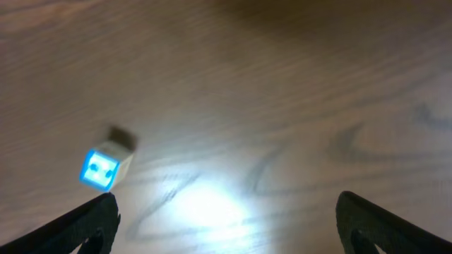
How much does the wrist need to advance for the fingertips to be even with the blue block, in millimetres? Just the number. 93
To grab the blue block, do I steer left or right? left
